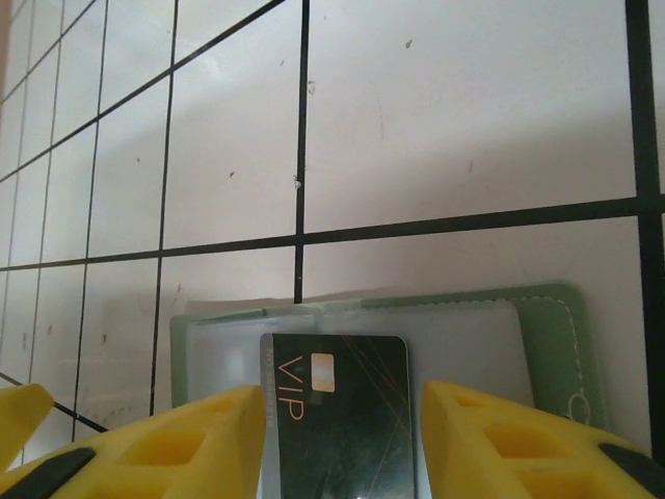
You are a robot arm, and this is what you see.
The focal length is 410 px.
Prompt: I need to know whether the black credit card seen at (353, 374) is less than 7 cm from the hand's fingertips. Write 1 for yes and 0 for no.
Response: 1

